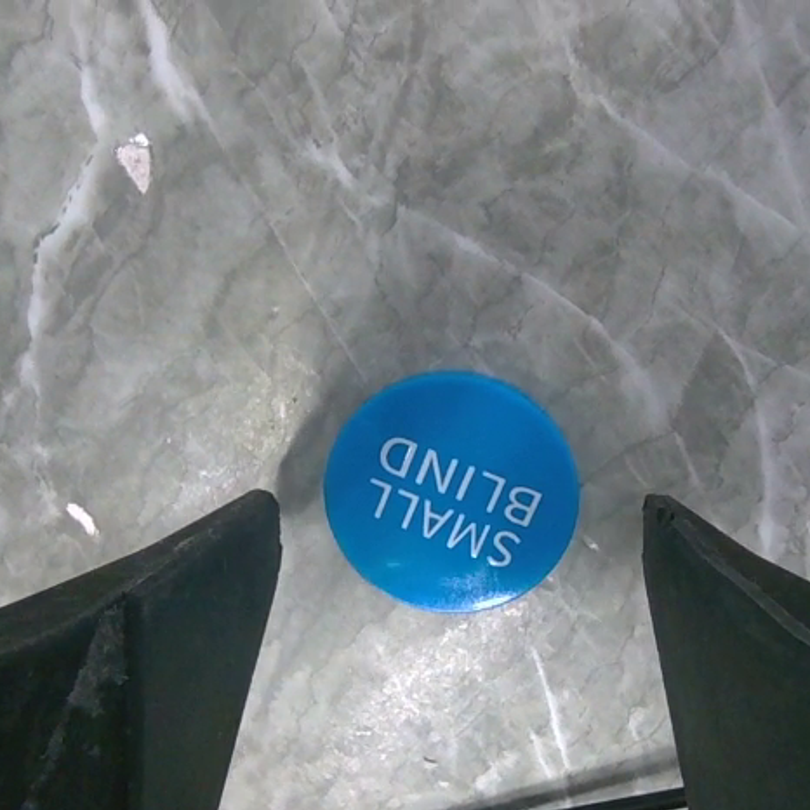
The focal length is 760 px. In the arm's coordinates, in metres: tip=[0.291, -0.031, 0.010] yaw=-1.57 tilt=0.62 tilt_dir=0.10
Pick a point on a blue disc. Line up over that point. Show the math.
Blue disc: at (449, 477)
Where the gripper would land: (457, 508)
Error right in the picture ≈ -0.002 m
Error up in the picture ≈ 0.006 m
Picture right, in the arm's axes = (cos(yaw), sin(yaw)) = (cos(-1.57), sin(-1.57)) = (0.001, -1.000)
Picture up, in the arm's axes = (-sin(yaw), cos(yaw)) = (1.000, 0.001)
Move = error right · picture right + error up · picture up = -0.002 · (0.001, -1.000) + 0.006 · (1.000, 0.001) = (0.006, 0.002) m
Target = tip + move = (0.291, -0.031) + (0.006, 0.002) = (0.297, -0.029) m
Distance to move = √(0.006² + 0.002²) = 0.006 m
Lined up before the move (within 0.02 m)? 0.006 < 0.02, so yes
